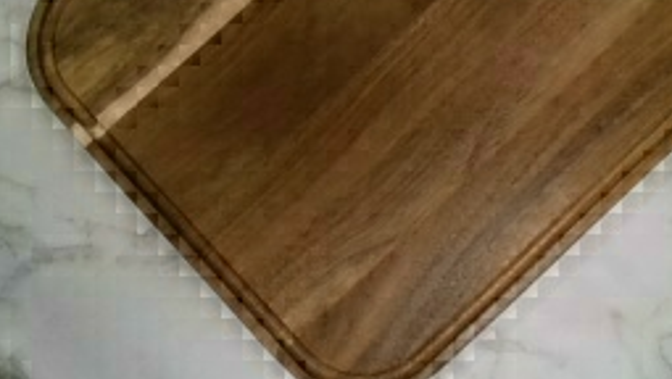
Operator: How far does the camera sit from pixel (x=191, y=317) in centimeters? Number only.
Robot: 47.3
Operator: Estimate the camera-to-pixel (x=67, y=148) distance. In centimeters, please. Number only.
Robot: 48.4
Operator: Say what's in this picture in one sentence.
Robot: A brown wooden board with rounded corners and a groove along its edge, partly in view on a pale surface with grey veining.
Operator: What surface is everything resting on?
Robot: White marble-look surface
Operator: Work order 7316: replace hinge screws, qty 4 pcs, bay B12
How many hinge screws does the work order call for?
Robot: 4 pcs
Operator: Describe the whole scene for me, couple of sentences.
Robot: A brown wooden board fills most of the frame, set at an angle and running out of view at the top and right. It has visible grain, a light strip of wood near the left corner and a groove along the edge. Nothing is lying on the visible part of it, and the surface underneath is whitish with grey veins.
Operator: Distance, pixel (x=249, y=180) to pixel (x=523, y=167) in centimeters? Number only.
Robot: 15.4
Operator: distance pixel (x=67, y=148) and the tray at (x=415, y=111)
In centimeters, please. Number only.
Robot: 20.3
